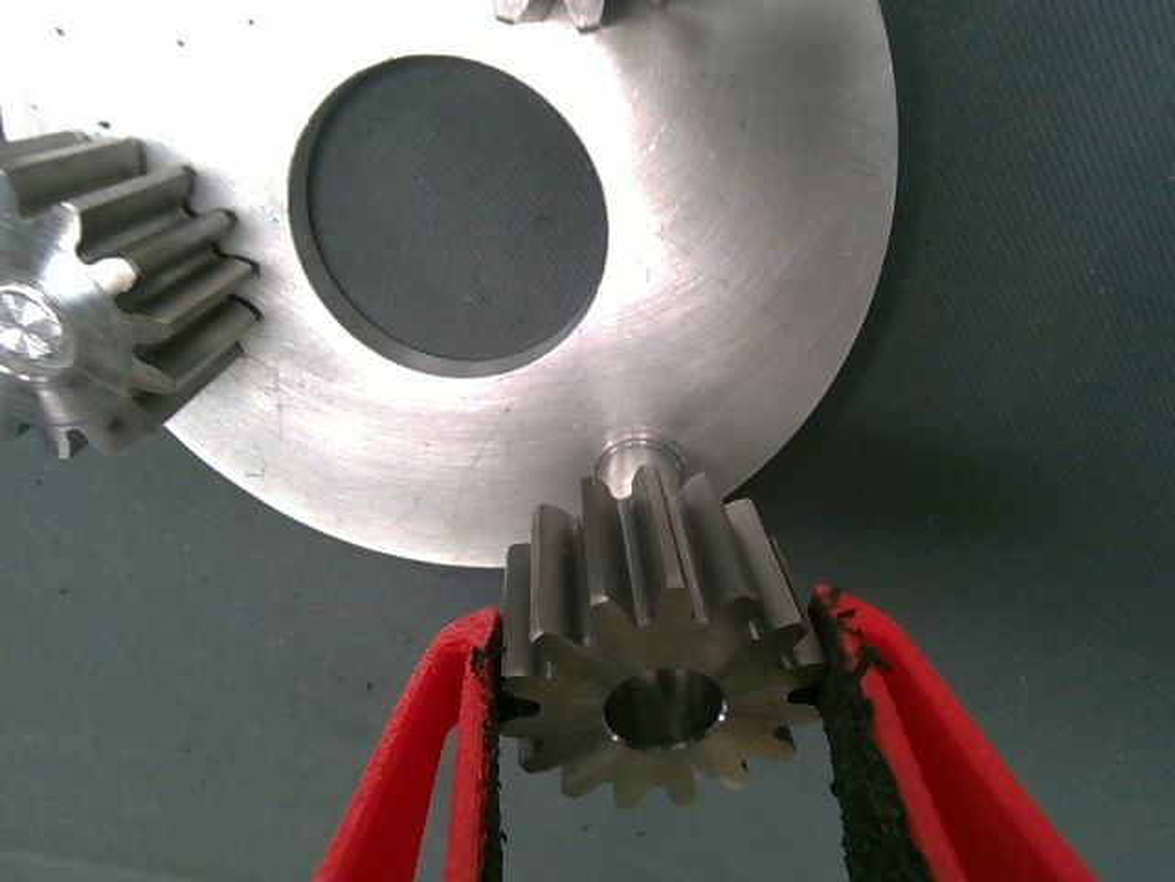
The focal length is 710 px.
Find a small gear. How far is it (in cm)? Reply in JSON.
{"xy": [123, 316], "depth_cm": 9.1}
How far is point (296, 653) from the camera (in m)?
0.168
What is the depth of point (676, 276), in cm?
11.5
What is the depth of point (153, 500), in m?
0.147
